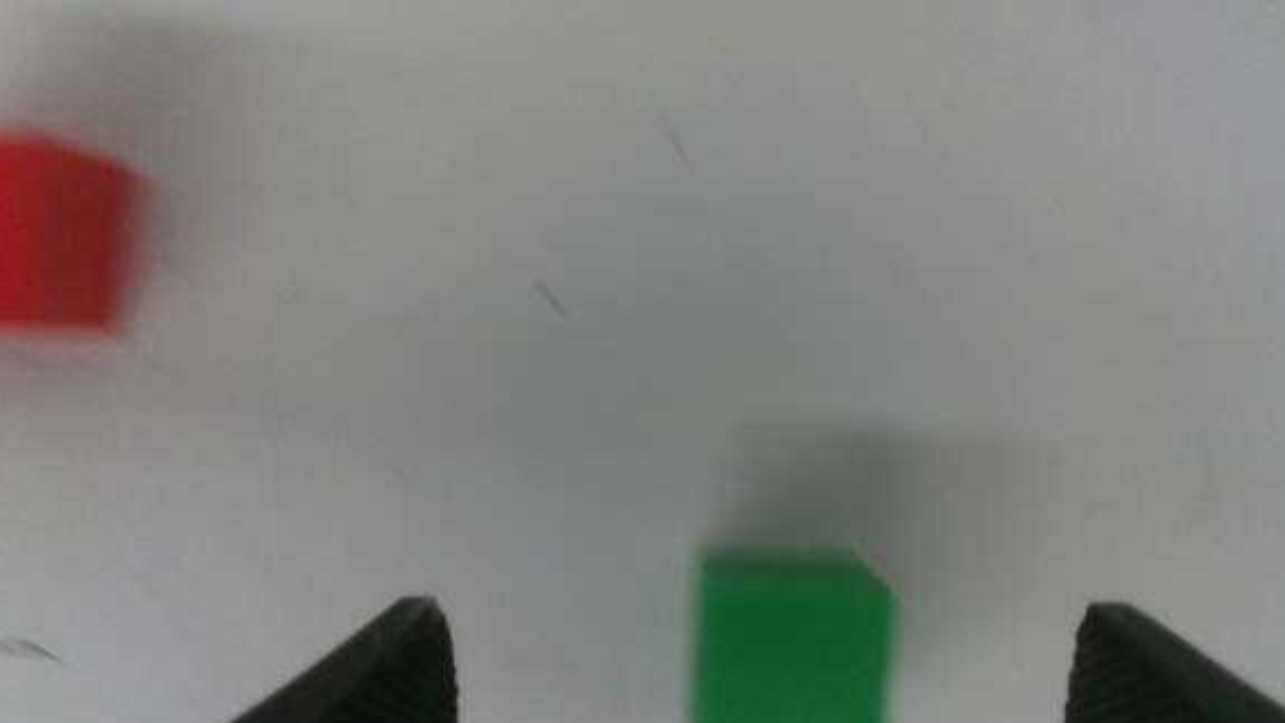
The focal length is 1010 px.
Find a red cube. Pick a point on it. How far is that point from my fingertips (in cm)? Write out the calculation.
Where the fingertips would meet: at (754, 681), depth ≈ 11.9 cm
Red cube: at (63, 191), depth ≈ 26.6 cm
Ahead = object depth − fingertip depth = 26.6 − 11.9 = 14.7 cm
Right of the fingertips ≈ -17.2 cm
Down from the fingertips ≈ -8.9 cm
Straight-line distance = √(ahead² + right² + down²) = √(14.7² + (-17.2)² + (-8.9)²) = 24.3 cm
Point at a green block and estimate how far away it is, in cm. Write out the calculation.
Location: (793, 612)
Edges: (698, 661), (888, 666)
Size in the image = √((888 − 698)² + (666 − 661)²) = 190 px
Physical size ≈ 4.6 cm
Distance from the camera = focal length × physical size ÷ size in the image = 1010 × 4.6 ÷ 190 = 24.5 cm
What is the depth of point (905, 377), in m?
0.298
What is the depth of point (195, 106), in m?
0.282
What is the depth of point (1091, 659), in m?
0.112
